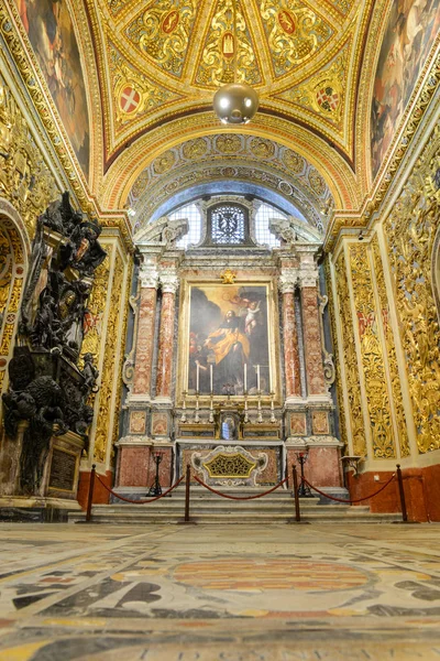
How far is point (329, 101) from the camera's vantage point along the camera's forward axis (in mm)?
10711

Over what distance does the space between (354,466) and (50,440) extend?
19.4 ft

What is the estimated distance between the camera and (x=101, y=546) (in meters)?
1.88

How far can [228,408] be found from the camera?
390 inches

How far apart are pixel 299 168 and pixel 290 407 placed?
21.0 feet

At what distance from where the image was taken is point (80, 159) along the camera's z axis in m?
9.45

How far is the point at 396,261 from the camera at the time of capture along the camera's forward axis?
327 inches

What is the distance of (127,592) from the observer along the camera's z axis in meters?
0.78

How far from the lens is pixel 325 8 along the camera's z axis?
32.2ft

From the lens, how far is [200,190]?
1327cm

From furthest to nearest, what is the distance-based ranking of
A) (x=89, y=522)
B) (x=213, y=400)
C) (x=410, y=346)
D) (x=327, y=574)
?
1. (x=213, y=400)
2. (x=410, y=346)
3. (x=89, y=522)
4. (x=327, y=574)

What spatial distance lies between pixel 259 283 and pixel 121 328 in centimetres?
398

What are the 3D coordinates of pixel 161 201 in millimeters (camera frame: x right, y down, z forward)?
(-1719, -3774, 12703)

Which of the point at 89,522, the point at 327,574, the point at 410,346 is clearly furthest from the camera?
the point at 410,346

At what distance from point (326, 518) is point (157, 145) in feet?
31.5

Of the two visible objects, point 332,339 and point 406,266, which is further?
point 332,339

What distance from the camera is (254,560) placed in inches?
54.0

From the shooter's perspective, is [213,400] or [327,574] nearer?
[327,574]

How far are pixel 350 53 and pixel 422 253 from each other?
595 centimetres

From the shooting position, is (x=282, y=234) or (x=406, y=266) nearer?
(x=406, y=266)

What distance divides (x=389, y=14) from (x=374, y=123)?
1975 mm

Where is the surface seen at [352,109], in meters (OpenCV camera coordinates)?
(3.15, -5.24, 10.34)

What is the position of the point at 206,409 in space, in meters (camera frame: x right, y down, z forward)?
(-0.33, 1.89, 10.45)
